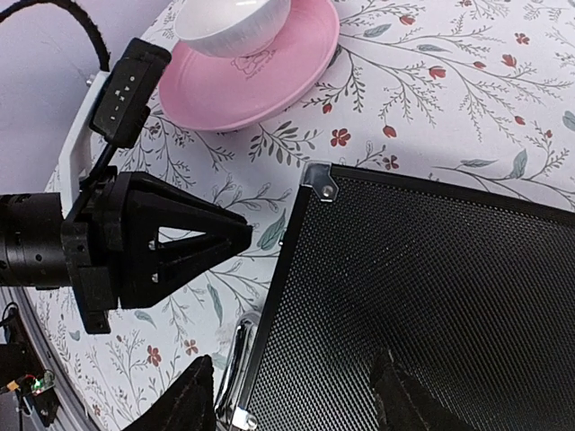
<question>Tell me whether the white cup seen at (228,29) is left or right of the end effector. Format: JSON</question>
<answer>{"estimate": "left"}</answer>
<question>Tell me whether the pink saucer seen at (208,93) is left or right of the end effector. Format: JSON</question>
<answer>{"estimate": "left"}</answer>
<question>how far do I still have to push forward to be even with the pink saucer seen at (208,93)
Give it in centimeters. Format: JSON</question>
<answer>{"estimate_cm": 25.3}</answer>
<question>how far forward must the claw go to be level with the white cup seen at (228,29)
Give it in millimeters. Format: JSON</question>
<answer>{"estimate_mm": 198}</answer>
